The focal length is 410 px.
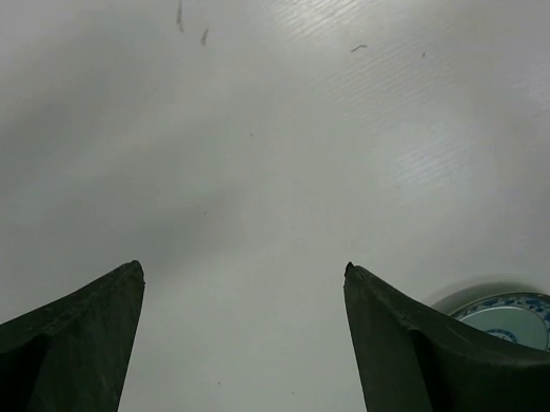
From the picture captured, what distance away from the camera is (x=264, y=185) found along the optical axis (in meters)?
0.28

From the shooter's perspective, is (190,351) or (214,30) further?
(190,351)

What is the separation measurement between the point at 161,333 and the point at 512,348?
288 millimetres

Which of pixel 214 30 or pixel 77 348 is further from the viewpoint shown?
pixel 214 30

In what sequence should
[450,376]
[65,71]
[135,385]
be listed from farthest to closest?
[135,385] → [65,71] → [450,376]

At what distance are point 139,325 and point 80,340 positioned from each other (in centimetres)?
23.5

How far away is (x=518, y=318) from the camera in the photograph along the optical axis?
1.122 ft

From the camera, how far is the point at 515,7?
251 millimetres

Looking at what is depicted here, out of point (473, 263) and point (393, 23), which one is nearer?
point (393, 23)

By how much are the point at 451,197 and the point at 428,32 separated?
0.11m

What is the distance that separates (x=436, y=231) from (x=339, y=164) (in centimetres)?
9.3

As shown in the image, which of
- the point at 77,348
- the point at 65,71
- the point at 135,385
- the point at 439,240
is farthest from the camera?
the point at 135,385

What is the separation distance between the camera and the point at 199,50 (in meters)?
0.24

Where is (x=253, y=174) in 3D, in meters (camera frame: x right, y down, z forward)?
(-0.015, -0.021, 0.276)

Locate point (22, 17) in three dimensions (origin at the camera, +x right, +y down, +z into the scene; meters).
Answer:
(-0.140, -0.104, 0.226)

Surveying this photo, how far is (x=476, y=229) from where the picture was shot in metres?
0.31

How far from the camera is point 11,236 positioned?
0.28 meters

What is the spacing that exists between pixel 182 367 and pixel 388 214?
0.676 feet

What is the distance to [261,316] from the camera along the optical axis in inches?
12.69

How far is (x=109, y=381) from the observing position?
0.11 metres

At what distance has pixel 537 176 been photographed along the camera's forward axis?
0.972 feet

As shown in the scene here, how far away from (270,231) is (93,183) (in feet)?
0.40

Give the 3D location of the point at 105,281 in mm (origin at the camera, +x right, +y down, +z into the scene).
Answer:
(-49, 22, 118)
